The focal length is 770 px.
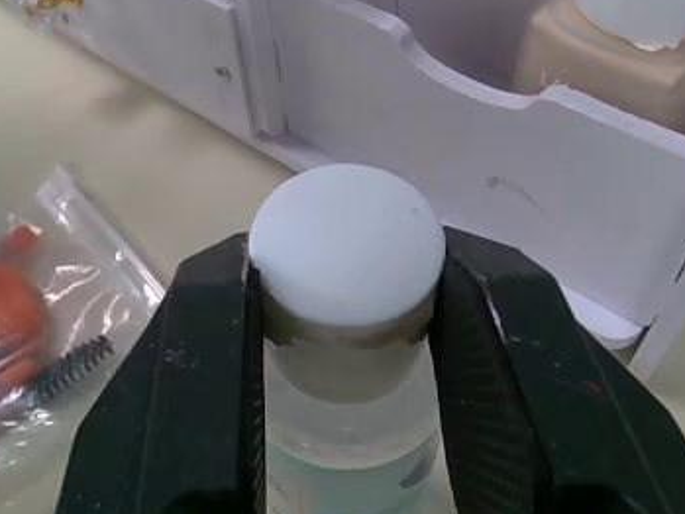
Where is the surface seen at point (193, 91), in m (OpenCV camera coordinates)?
(-0.044, -0.050, 0.225)

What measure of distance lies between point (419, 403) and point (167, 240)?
0.128 metres

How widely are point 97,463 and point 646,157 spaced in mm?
116

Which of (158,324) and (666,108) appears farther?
(666,108)

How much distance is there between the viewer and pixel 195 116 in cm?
24.3

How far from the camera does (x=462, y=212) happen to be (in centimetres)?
19.2

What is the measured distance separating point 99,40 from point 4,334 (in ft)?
0.336

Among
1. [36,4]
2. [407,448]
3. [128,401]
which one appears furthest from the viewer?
[36,4]

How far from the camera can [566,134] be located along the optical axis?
0.502 ft

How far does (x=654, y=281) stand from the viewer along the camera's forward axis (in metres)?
0.165

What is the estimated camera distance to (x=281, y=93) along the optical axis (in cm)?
20.7

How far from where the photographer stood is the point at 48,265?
210 millimetres

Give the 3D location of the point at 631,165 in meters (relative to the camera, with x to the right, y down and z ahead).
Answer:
(0.053, -0.017, 0.148)

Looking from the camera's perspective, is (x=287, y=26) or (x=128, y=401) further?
(x=287, y=26)

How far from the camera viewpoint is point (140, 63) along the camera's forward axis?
0.773 ft

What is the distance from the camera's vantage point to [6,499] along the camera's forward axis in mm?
175

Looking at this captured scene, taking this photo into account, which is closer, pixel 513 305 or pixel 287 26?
pixel 513 305

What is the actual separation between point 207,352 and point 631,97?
4.41 inches

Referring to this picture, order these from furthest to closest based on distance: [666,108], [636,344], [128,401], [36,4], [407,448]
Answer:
[36,4], [636,344], [666,108], [407,448], [128,401]

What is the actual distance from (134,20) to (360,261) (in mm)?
160

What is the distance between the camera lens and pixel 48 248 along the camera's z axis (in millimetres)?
214

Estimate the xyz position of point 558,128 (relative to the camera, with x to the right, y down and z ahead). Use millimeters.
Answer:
(42, -25, 153)

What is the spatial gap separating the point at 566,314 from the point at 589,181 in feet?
0.288
